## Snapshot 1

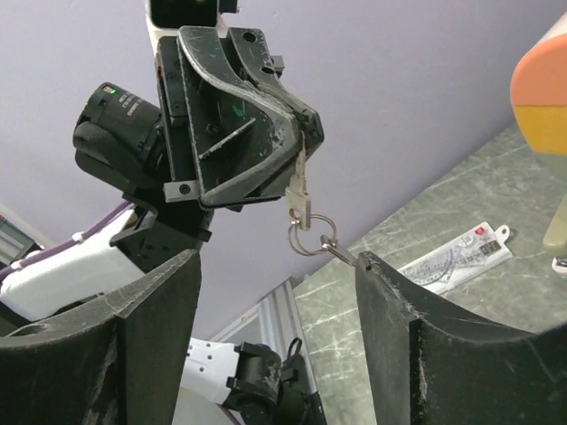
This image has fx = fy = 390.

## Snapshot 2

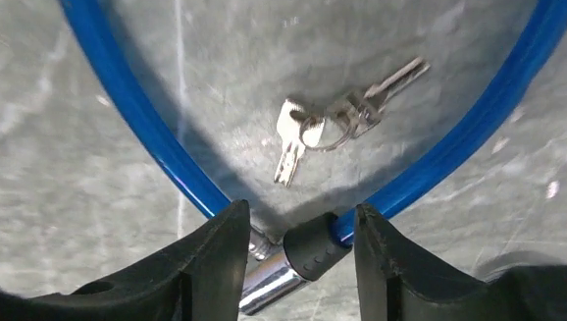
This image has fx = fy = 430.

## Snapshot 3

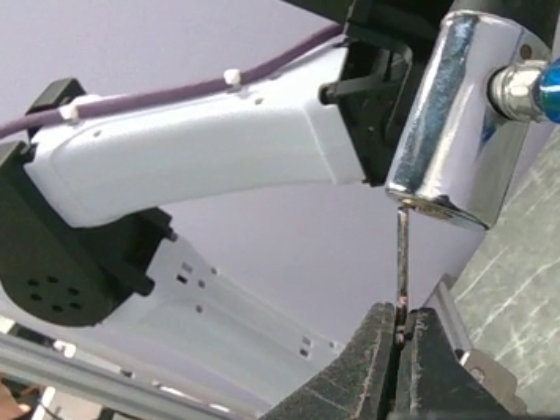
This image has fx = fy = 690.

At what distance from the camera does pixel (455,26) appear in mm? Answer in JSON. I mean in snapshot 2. {"estimate_mm": 140}
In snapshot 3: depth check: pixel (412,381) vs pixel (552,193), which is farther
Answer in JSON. {"estimate": "pixel (552,193)"}
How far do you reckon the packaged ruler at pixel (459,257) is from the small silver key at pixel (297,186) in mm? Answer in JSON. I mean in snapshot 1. {"estimate_mm": 504}
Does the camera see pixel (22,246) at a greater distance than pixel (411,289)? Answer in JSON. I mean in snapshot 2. {"estimate": true}
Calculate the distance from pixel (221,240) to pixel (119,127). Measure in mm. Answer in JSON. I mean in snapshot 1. {"estimate_mm": 503}
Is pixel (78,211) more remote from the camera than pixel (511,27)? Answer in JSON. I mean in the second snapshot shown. {"estimate": true}
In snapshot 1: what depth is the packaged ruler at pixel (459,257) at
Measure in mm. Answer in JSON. {"estimate_mm": 587}
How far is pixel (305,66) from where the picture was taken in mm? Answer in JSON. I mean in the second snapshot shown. {"estimate_mm": 158}
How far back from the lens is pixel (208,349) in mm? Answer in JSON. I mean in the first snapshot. {"estimate_mm": 514}
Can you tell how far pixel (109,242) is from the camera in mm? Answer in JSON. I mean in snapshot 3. {"estimate_mm": 447}
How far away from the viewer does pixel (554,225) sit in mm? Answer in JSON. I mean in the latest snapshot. {"estimate_mm": 650}
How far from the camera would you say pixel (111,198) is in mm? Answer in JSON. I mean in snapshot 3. {"estimate_mm": 409}
